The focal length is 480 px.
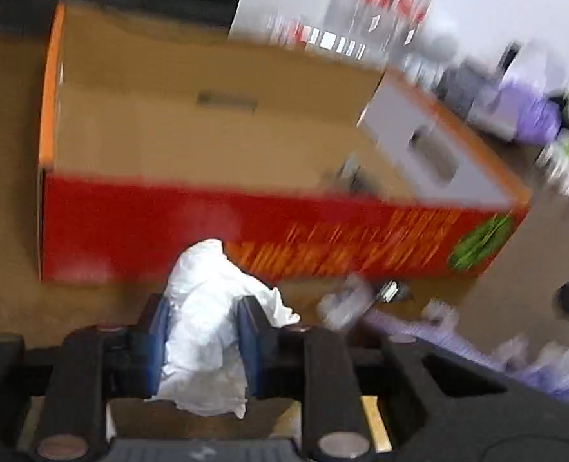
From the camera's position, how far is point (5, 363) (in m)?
0.078

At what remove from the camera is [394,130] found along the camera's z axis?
47.3cm

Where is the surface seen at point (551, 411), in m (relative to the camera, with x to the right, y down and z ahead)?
(0.046, 0.030, 0.068)

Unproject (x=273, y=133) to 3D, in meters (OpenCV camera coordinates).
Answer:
(-0.009, -0.087, 0.429)

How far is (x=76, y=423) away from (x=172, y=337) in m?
0.070

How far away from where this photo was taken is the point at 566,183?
0.659 meters

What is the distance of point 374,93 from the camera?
49.5 centimetres

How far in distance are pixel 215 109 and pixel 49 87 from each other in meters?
0.221

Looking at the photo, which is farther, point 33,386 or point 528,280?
point 528,280

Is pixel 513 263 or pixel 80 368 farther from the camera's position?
pixel 513 263

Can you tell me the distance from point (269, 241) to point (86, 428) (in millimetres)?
186

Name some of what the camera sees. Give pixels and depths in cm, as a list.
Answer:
- crumpled white tissue [209, 317]: 13.9 cm
- red cardboard box [274, 234]: 24.3 cm

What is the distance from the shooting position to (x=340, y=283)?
0.295m

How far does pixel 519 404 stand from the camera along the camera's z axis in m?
0.071

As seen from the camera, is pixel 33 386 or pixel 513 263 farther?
pixel 513 263

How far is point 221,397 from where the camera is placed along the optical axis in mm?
135

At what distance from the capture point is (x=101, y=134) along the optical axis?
331mm

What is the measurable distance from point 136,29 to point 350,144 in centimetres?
23.2
